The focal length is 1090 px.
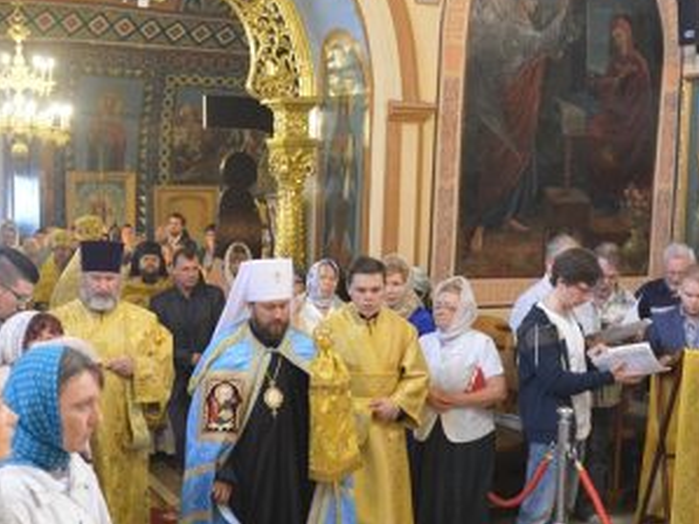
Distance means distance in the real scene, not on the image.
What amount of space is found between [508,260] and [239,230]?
25.1 feet

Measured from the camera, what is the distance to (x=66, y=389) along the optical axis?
8.82 ft

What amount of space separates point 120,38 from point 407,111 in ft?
28.0

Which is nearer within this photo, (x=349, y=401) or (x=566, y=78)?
(x=349, y=401)

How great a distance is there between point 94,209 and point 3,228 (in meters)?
3.87

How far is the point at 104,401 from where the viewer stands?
5.23 m

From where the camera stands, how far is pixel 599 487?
7864 mm

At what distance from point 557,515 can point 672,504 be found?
1223 millimetres

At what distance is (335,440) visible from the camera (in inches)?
195

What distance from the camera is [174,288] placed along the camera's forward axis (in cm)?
800

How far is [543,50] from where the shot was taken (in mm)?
10008

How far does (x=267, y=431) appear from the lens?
4944mm

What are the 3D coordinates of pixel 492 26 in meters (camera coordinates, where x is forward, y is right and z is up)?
(9.78, 1.24, 2.05)

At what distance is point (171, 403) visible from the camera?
813 centimetres

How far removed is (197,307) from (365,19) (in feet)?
10.1

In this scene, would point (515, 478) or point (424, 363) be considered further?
point (515, 478)

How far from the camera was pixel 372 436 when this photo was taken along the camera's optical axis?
5645mm

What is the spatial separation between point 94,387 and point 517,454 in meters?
5.16

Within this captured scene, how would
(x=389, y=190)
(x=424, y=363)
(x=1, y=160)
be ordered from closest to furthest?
1. (x=424, y=363)
2. (x=389, y=190)
3. (x=1, y=160)

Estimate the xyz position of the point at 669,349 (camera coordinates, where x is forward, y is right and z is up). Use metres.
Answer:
(6.96, 2.00, -0.55)

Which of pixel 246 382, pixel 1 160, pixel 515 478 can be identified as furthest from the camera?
pixel 1 160

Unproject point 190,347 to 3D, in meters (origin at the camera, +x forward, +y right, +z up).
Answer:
(7.71, -1.13, -0.61)

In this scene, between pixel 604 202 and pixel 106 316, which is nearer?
pixel 106 316
